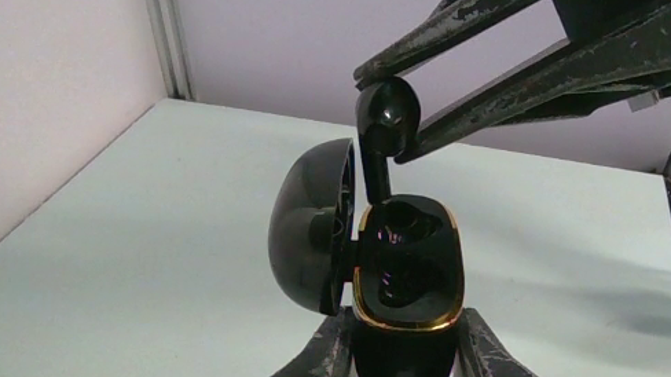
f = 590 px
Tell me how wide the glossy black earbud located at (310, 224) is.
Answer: 0.6 inches
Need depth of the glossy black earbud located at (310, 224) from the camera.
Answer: 4.4 inches
